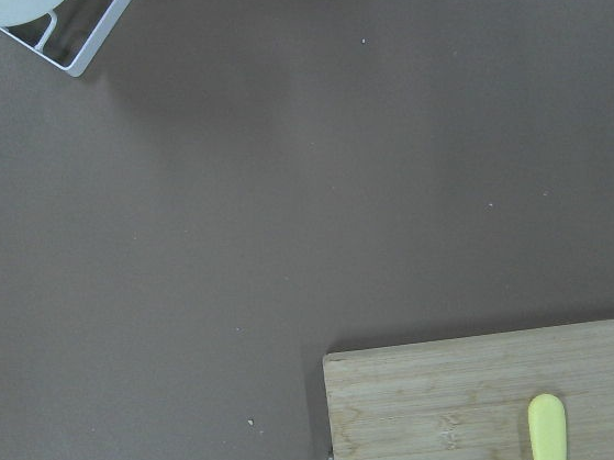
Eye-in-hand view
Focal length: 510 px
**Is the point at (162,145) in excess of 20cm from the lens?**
Yes

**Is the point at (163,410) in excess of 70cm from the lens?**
No

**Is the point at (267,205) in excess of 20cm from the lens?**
Yes

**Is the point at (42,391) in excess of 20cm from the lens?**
Yes

